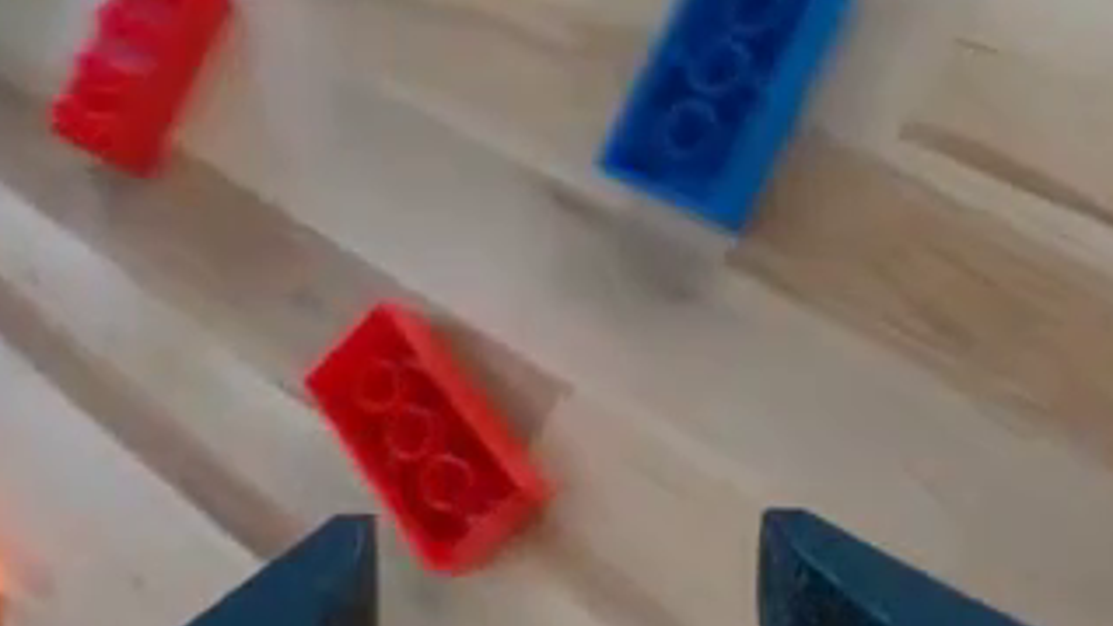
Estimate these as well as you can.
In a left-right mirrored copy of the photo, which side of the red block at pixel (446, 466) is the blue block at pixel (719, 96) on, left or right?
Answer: Left
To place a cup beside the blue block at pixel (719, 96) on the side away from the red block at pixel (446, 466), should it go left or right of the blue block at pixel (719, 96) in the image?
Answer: Right
